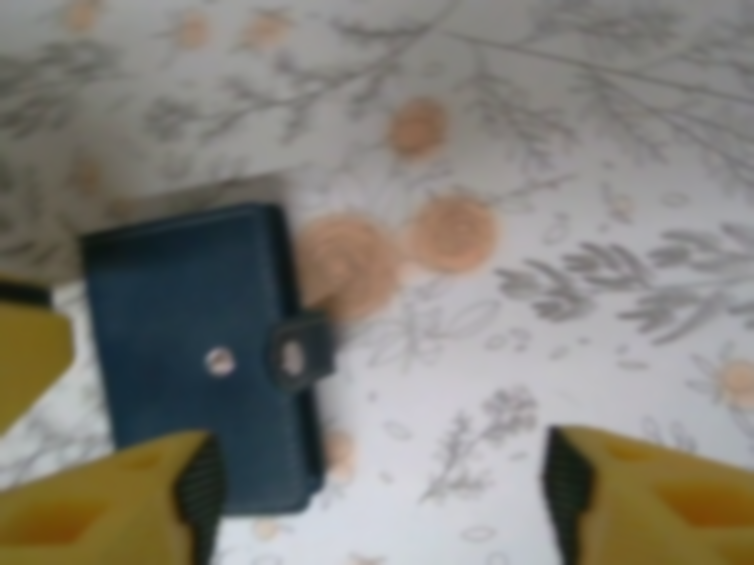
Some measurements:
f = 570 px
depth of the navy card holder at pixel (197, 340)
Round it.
8 inches

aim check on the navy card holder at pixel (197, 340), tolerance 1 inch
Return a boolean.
false

